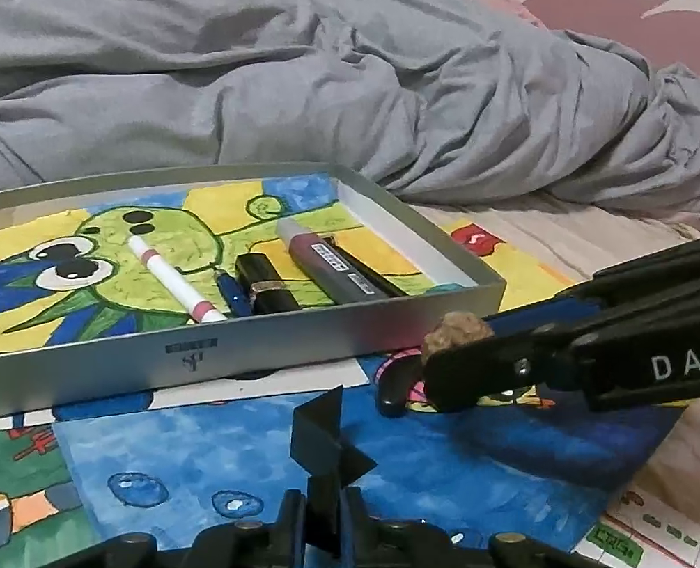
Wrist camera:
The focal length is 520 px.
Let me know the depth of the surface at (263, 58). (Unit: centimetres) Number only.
49.4
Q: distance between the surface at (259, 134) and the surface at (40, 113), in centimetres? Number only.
20.0
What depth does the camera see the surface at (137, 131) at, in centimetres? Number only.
40.7
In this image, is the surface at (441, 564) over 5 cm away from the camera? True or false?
true
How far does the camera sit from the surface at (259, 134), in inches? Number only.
17.7
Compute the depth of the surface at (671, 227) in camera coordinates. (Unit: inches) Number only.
24.8
